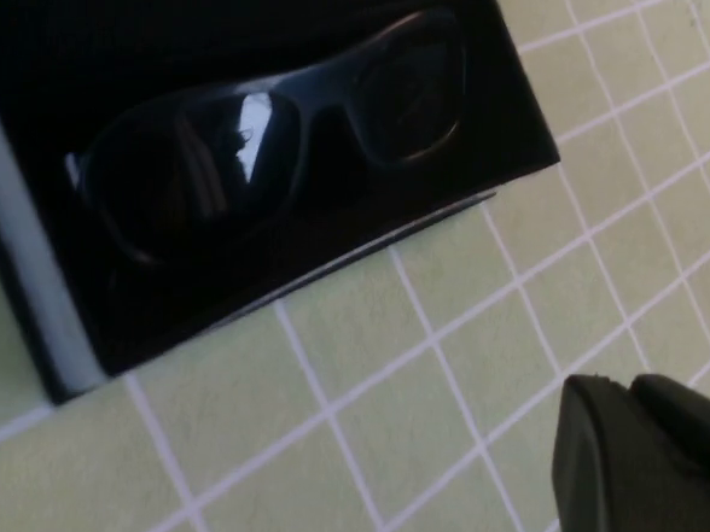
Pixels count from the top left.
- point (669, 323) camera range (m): 0.328
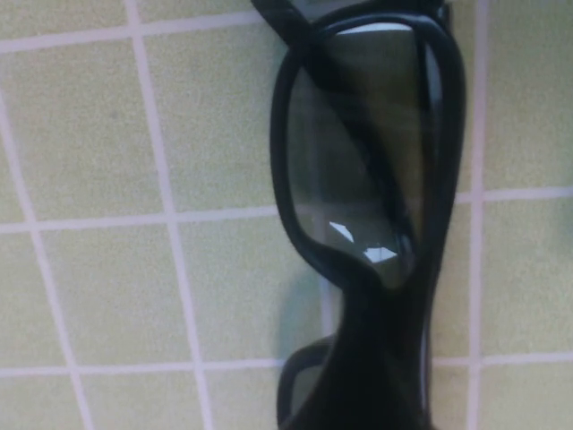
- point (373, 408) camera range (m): 0.061
